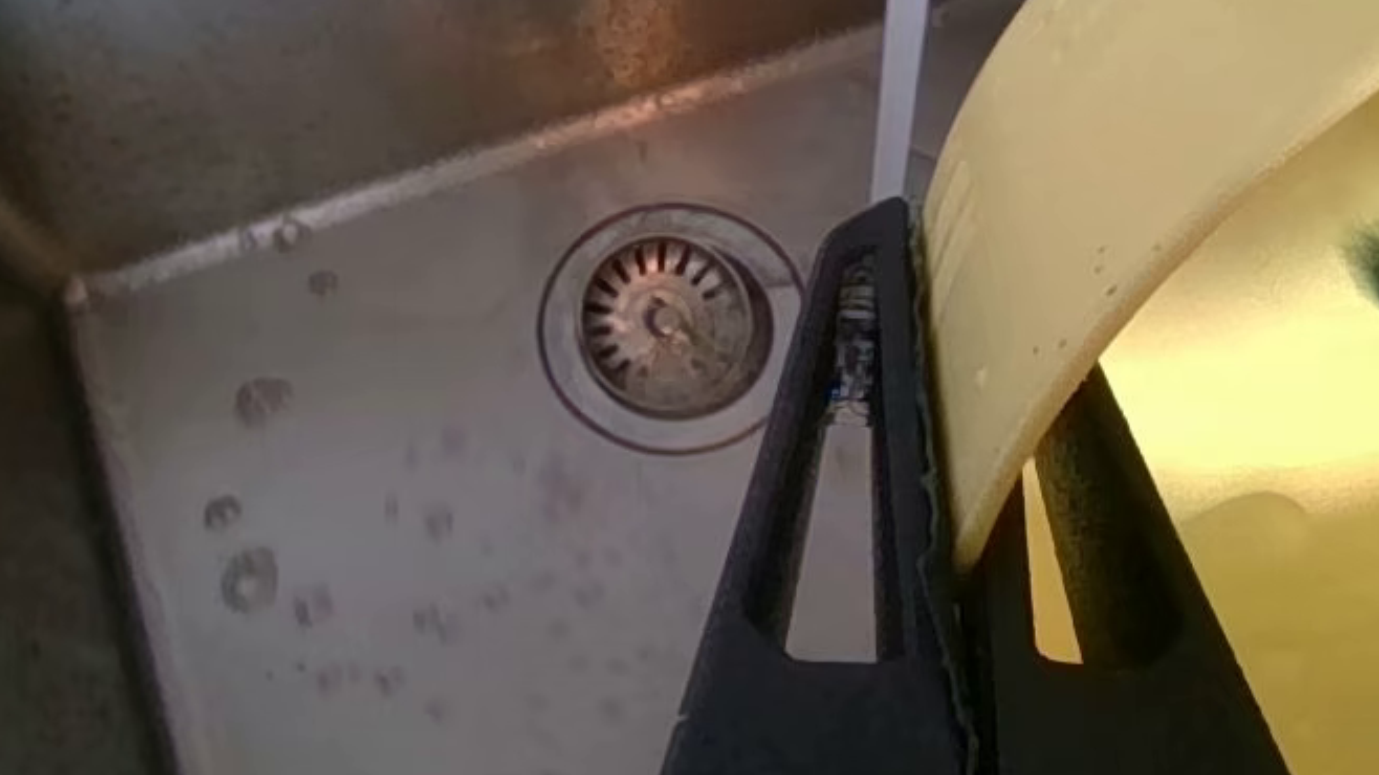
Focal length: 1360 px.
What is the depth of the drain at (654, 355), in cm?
61.2
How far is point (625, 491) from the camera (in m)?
0.576
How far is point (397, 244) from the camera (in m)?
0.594
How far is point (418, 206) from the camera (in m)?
0.598
